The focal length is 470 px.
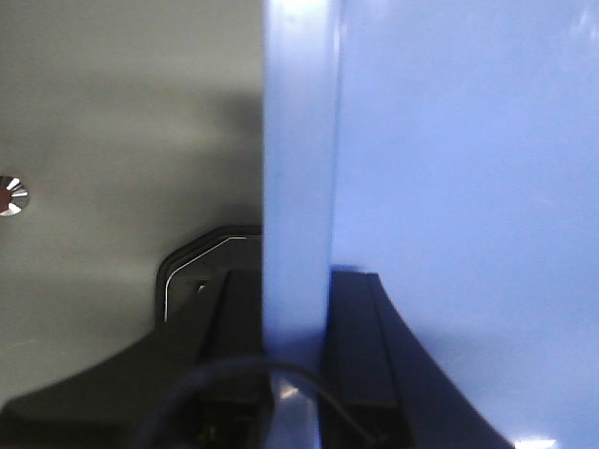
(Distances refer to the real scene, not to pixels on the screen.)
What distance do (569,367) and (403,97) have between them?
0.346ft

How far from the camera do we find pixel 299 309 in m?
0.08

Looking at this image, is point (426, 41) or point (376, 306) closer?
point (376, 306)

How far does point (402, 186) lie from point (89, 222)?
0.91 meters

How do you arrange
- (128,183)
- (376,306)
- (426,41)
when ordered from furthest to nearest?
(128,183) > (426,41) > (376,306)

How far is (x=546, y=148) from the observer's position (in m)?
0.14

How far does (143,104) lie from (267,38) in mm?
930

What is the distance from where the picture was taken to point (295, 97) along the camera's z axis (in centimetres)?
7.0

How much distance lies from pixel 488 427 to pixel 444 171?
82 millimetres

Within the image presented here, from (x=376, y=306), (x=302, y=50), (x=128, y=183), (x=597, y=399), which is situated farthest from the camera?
(x=128, y=183)

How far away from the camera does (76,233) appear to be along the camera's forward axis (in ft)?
3.06

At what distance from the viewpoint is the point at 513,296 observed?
147 mm

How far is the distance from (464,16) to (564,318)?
0.321 feet

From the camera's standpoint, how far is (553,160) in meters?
0.14

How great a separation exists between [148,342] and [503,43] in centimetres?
11.7

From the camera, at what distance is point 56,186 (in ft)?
3.02

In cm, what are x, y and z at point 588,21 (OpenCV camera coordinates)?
(7.8, -5.5, 12.8)

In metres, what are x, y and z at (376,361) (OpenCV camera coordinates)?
(0.012, 0.022, 0.077)

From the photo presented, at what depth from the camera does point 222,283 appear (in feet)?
0.33

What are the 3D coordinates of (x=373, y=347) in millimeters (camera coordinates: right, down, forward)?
(12, 21, 81)

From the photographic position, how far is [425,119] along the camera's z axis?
0.417ft

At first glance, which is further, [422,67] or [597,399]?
[597,399]

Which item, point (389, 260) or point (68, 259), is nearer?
point (389, 260)
